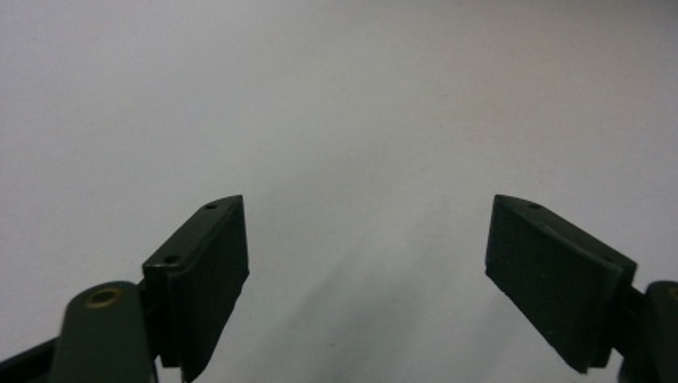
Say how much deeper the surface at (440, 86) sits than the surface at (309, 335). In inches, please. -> The depth of the surface at (440, 86) minus the depth of the surface at (309, 335) comes out to 2.9 inches.
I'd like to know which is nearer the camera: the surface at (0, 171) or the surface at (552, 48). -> The nearer to the camera, of the surface at (0, 171) and the surface at (552, 48), is the surface at (0, 171).
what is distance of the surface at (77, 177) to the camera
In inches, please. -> The surface at (77, 177) has a depth from the camera of 7.1 inches.
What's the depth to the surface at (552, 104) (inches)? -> The surface at (552, 104) appears at a camera distance of 7.4 inches.
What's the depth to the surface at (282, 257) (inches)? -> The surface at (282, 257) appears at a camera distance of 5.8 inches.
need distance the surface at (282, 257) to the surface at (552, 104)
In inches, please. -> Measured point to point, the surface at (282, 257) and the surface at (552, 104) are 6.5 inches apart.
